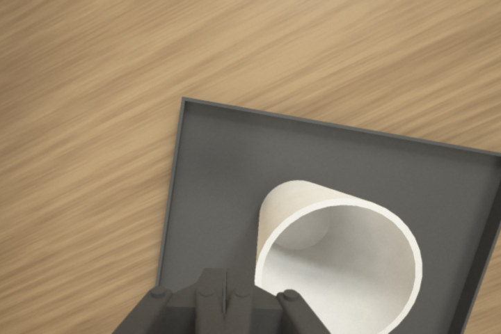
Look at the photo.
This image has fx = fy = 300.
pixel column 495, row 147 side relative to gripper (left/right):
right
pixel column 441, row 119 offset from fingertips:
right: 5.9 in, up: 2.5 in, forward: 4.3 in
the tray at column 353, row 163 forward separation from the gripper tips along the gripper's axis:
4.2 in
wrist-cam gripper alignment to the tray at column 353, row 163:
right: 3.5 in, up: 1.3 in
